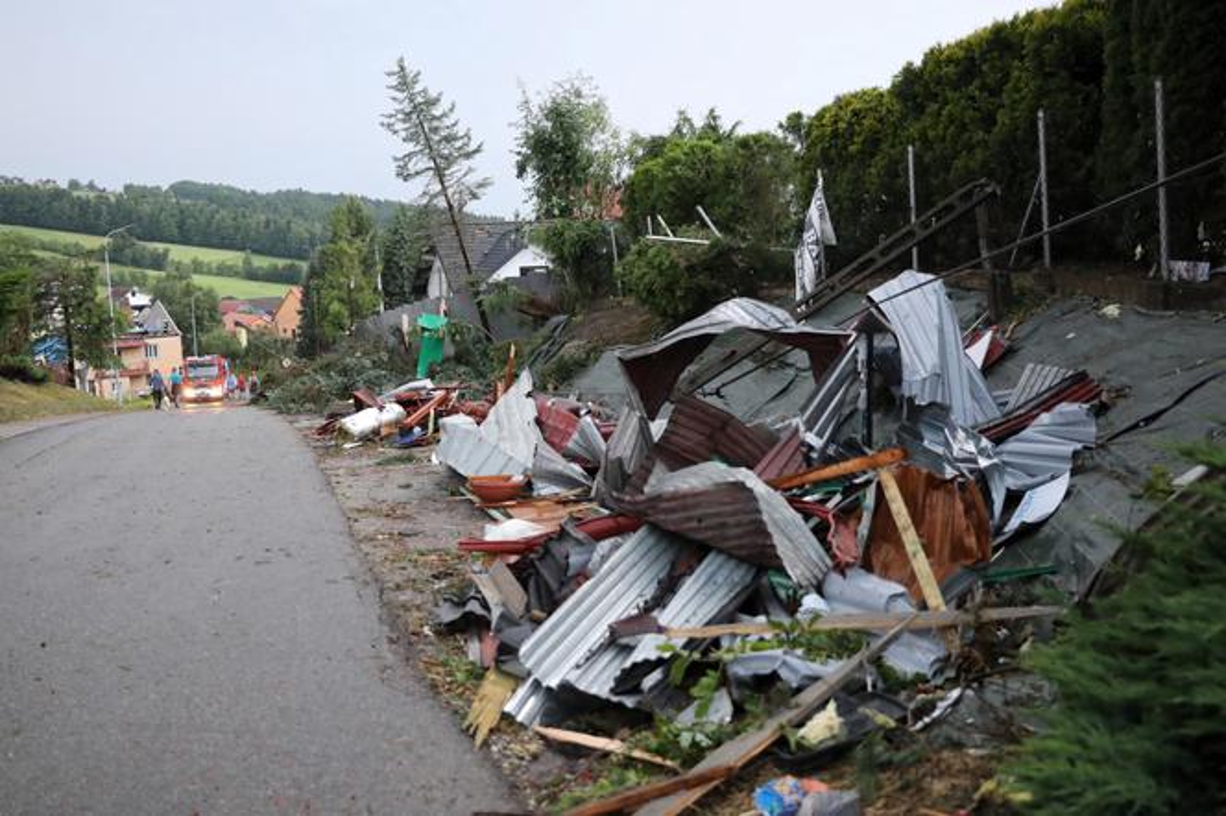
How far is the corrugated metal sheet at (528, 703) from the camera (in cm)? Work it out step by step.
Edges: (541, 684), (516, 722)
True span: about 24.0 cm
Span in pixels = sqrt((541 - 516)^2 + (722 - 684)^2) = 45 px
Focal length: about 1090 px
Depth = focal length * true span / span in pixels = 1090 * 24.0 / 45 = 581.3 cm
